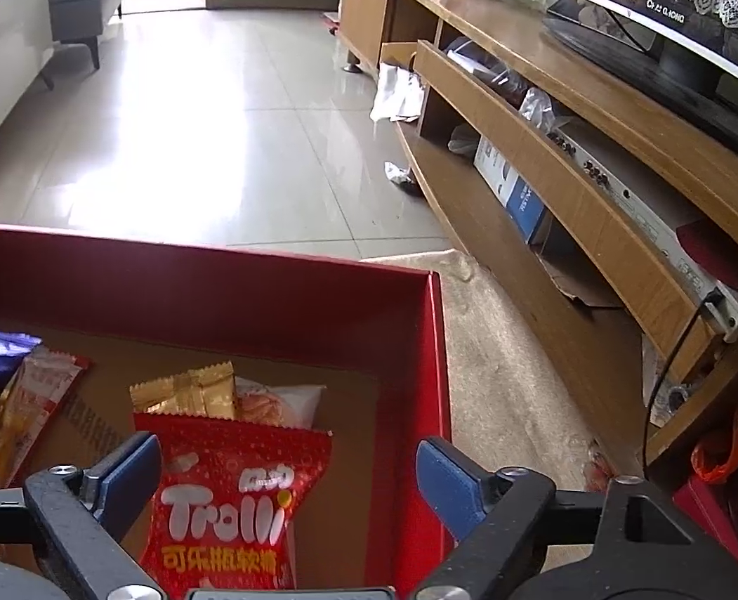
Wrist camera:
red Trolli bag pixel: column 230, row 502
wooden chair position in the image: no wooden chair in view
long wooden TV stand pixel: column 656, row 137
